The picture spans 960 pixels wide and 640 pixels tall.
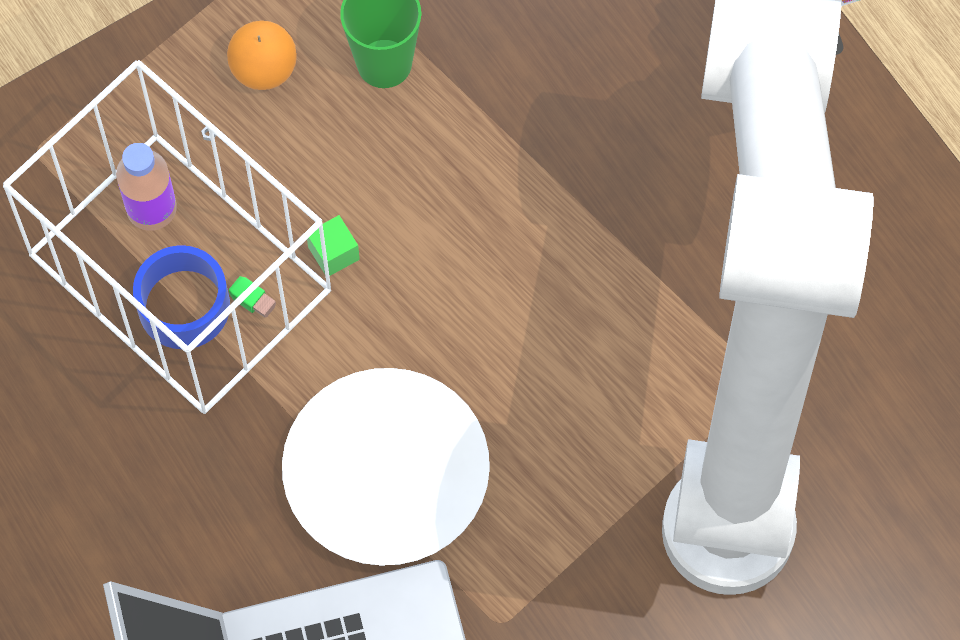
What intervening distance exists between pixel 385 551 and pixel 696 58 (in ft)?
2.025

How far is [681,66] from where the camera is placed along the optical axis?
3.020m

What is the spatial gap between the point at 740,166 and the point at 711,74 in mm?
137

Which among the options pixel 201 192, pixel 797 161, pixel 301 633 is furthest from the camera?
pixel 201 192

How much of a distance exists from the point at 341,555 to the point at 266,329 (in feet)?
0.829

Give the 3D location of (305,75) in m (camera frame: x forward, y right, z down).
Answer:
(3.017, -0.179, -0.251)

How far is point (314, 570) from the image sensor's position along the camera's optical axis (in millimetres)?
2828

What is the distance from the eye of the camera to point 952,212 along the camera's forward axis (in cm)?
296.1

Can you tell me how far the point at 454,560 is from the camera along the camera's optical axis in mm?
2831

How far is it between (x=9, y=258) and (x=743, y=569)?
2.609 feet

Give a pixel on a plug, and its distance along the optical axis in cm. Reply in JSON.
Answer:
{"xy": [255, 299], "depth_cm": 290.9}

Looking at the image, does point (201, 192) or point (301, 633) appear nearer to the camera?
point (301, 633)

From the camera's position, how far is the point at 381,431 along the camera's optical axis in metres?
2.874

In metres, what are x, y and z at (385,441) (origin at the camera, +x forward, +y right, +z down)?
(2.870, -0.092, 0.119)

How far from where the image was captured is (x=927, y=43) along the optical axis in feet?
12.957

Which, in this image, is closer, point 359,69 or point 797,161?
point 797,161

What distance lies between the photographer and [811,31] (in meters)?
2.449

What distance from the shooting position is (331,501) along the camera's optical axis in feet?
9.338
